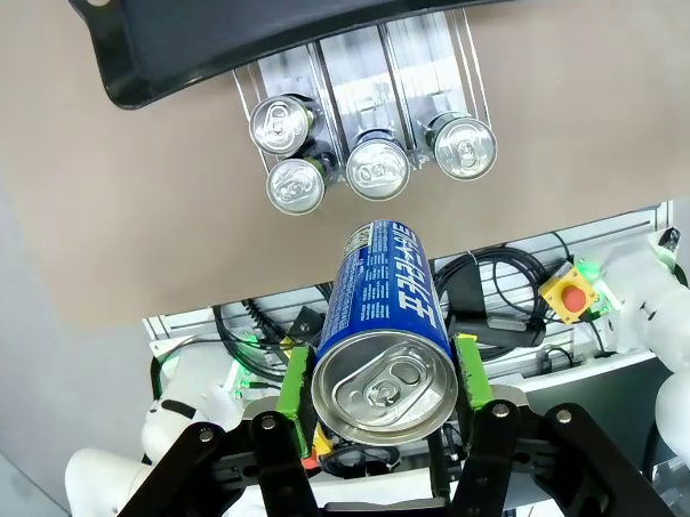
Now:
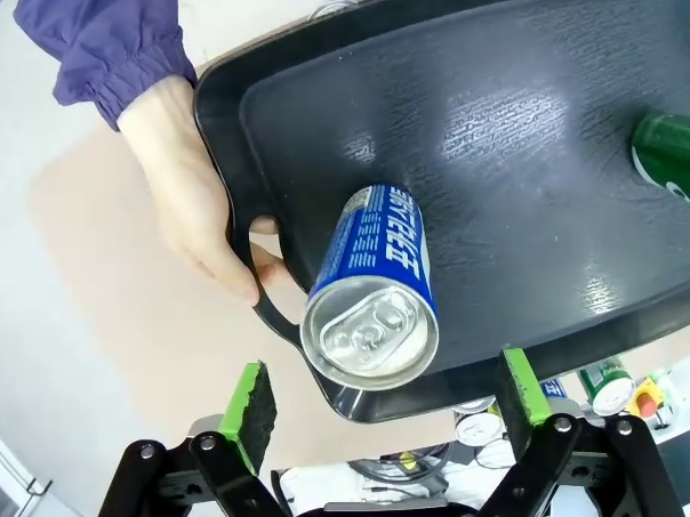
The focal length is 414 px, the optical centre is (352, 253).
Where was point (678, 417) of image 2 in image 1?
[618, 330]
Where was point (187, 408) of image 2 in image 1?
[58, 235]
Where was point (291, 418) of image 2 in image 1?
[145, 240]
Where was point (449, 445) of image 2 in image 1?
hidden
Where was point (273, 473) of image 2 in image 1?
[156, 361]
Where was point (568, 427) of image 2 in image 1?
on the gripper
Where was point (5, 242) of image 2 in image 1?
out of view
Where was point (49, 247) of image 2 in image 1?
out of view
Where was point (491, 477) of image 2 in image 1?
hidden
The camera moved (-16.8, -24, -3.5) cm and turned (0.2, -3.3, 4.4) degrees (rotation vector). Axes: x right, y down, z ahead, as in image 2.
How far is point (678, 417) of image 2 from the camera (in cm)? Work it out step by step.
In image 1: (618, 330)
Lens distortion: too large to triangulate
Depth ≈ 61.7 cm
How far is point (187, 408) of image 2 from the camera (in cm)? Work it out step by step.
In image 1: (58, 235)
Lens distortion: too large to triangulate
Depth ≈ 59.9 cm
